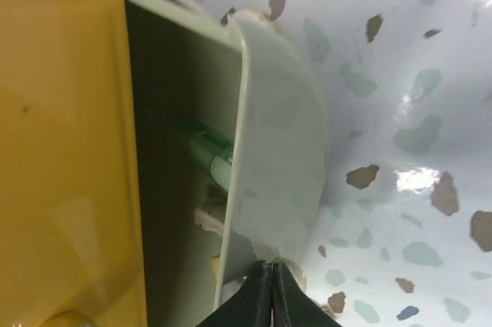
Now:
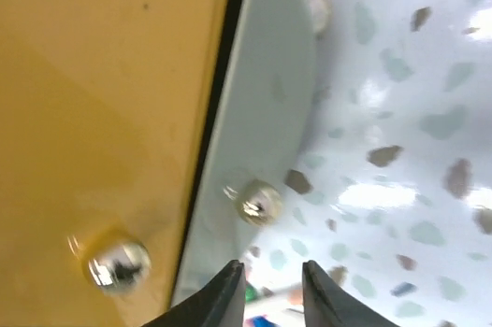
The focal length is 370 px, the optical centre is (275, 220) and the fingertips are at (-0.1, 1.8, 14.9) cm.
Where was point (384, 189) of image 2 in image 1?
[369, 211]
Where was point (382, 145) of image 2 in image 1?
[358, 165]
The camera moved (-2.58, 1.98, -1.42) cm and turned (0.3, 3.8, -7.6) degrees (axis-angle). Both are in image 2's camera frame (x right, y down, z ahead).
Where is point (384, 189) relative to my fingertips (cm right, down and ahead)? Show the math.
Match in image 1: (369, 211)
Lens distortion: small
With the camera's turn undone = (369, 211) rotated by (-0.3, -3.8, 7.6) degrees = (344, 224)
Disparity in x = 344 - 384 = -40 px
Pixels from centre = 344 - 275 = 69 px
Depth = (focal length · move right - pixels from centre · move ahead) / disparity = (370 · (-2.58) - 69 · (-1.42)) / (-40) = (-954.6 - (-97.98)) / (-40) = -856.62 / (-40) = 21.4 cm
Right of the camera = (x - centre x) · depth / focal length = (384 - 275) · 21.4 / 370 = 6.3 cm
Down from the camera = (y - centre y) · depth / focal length = (189 - 220) · 21.4 / 370 = -1.8 cm
From the fingertips = (right, down, depth) - fingertips = (6.3, -1.8, 21.4) - (-0.1, 1.8, 14.9) = (6.4, -3.6, 6.5) cm
Between the fingers? no
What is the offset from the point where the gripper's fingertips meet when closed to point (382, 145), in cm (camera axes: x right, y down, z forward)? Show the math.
Match in image 1: (358, 165)
Lens distortion: small
With the camera's turn undone = (358, 165) rotated by (-0.3, -3.8, 7.6) degrees = (339, 177)
Disparity in x = 339 - 382 = -43 px
Pixels from centre = 339 - 275 = 64 px
Depth = (focal length · move right - pixels from centre · move ahead) / disparity = (370 · (-2.58) - 64 · (-1.42)) / (-43) = (-954.6 - (-90.88)) / (-43) = -863.72 / (-43) = 20.1 cm
Right of the camera = (x - centre x) · depth / focal length = (382 - 275) · 20.1 / 370 = 5.8 cm
Down from the camera = (y - centre y) · depth / focal length = (145 - 220) · 20.1 / 370 = -4.1 cm
From the fingertips = (right, down, depth) - fingertips = (5.8, -4.1, 20.1) - (-0.1, 1.8, 14.9) = (5.9, -5.9, 5.2) cm
Between the fingers? no
